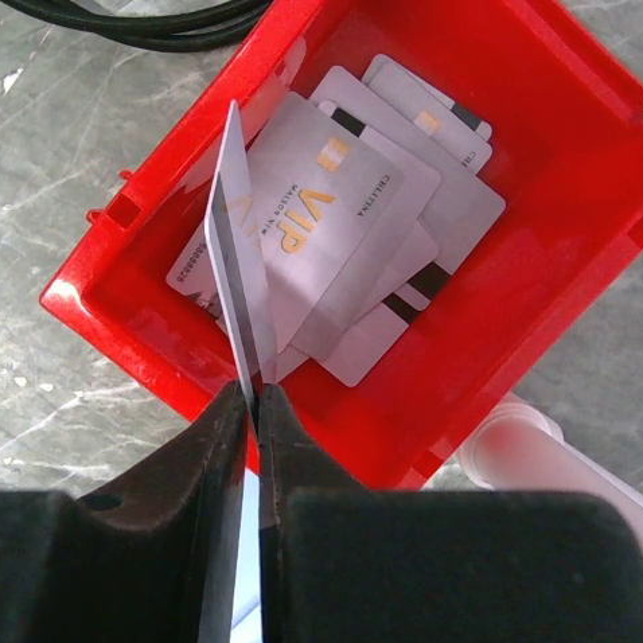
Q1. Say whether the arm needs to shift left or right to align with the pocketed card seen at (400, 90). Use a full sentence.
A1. For alignment with the pocketed card seen at (400, 90), the direction of travel is right.

